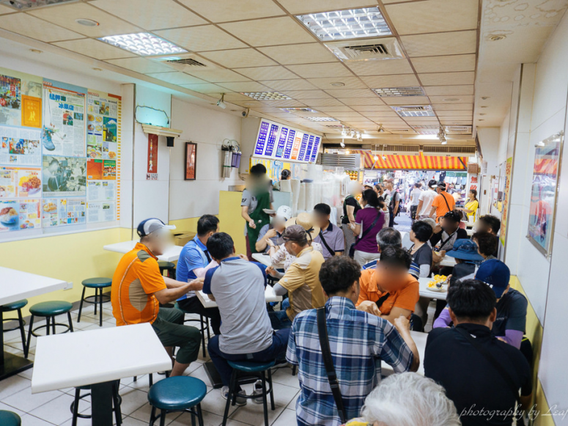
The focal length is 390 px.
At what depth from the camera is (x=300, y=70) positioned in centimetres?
454

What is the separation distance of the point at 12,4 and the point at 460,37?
11.7 ft

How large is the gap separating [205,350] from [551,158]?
3.41m

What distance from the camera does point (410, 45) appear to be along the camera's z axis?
3491 millimetres

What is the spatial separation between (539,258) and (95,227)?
509cm

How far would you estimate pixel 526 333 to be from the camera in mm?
2741

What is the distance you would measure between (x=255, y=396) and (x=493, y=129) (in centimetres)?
760

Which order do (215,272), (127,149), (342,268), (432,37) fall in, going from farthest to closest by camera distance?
(127,149) → (432,37) → (215,272) → (342,268)

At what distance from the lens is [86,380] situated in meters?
1.77

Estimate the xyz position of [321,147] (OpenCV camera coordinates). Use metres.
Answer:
(1.17, -2.04, 12.15)

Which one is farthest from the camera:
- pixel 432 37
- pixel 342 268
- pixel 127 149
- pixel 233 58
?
pixel 127 149

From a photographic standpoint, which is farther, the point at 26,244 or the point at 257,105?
the point at 257,105

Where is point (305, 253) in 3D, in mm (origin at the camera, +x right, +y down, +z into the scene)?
(177, 324, 3119)

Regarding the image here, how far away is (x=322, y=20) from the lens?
122 inches

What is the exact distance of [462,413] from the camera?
165 centimetres

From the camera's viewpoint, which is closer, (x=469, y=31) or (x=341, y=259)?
(x=341, y=259)

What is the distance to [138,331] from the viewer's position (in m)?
2.33

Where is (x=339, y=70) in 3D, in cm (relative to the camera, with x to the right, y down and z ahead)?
(64, -163, 443)

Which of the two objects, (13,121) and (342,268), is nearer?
(342,268)

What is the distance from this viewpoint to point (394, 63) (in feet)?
13.4

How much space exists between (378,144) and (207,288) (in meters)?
10.3

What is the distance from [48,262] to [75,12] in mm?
3021

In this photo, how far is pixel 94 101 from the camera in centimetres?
519
